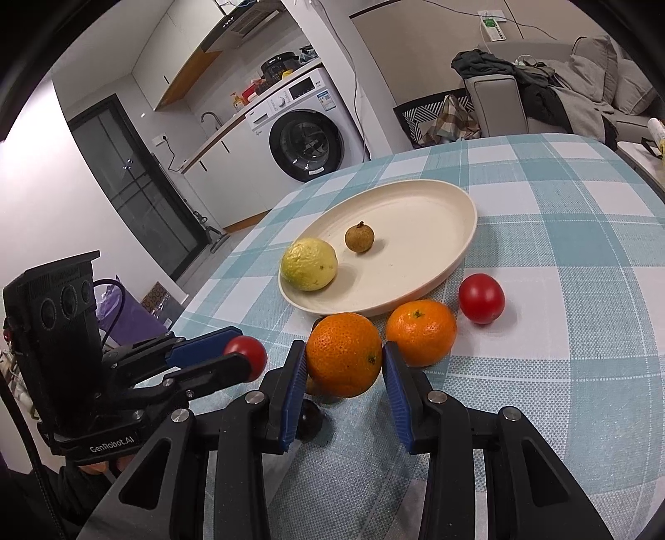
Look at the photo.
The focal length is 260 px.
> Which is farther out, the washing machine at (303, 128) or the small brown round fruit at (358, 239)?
the washing machine
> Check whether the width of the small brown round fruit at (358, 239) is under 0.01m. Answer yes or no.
no
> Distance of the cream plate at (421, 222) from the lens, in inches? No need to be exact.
10in
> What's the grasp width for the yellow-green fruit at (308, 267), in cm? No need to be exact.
5cm
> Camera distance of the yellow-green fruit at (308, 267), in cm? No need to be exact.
21cm
